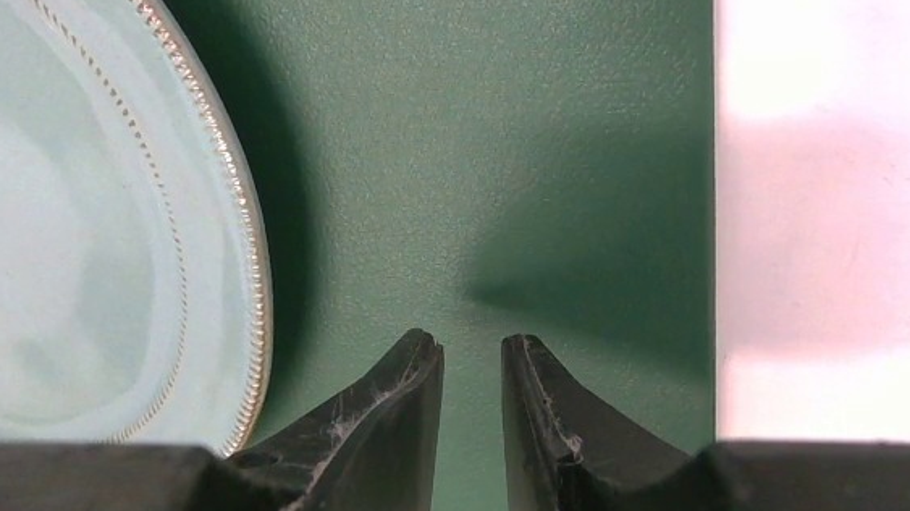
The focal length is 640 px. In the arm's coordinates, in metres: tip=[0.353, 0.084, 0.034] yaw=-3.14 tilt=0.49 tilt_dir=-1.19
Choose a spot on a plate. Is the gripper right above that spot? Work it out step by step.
Plate: pixel (120, 320)
Where the gripper would land: (487, 302)
Error right in the image ~ -0.112 m
Error up in the image ~ -0.016 m
Image right, in the arm's axes = (cos(yaw), sin(yaw)) = (cos(-3.14), sin(-3.14)) = (-1.000, -0.002)
Image up, in the arm's axes = (-sin(yaw), cos(yaw)) = (0.002, -1.000)
Move = error right * image right + error up * image up = -0.112 * (-1.000, -0.002) + (-0.016) * (0.002, -1.000) = (0.112, 0.016) m
Goal = tip + move = (0.353, 0.084) + (0.112, 0.016) = (0.465, 0.100) m
Length of the move = sqrt(0.112**2 + 0.016**2) = 0.113 m
Lined up (within 0.02 m)? 0.113 >= 0.02, so no
